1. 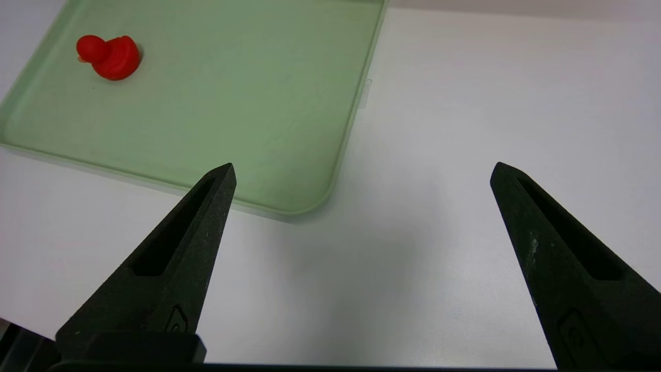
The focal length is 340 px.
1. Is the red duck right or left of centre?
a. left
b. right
a. left
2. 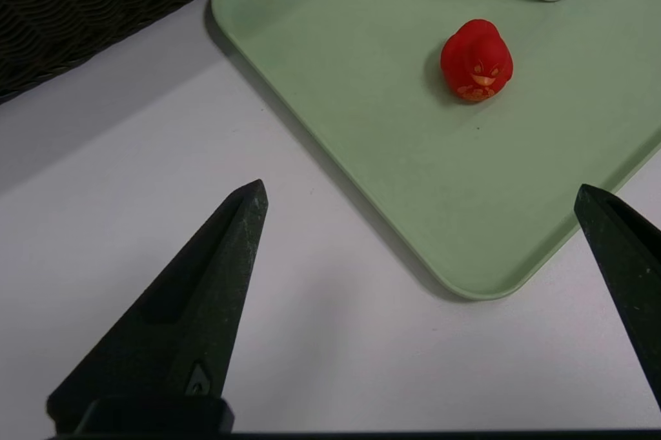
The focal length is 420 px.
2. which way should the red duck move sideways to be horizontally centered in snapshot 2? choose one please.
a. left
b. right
a. left
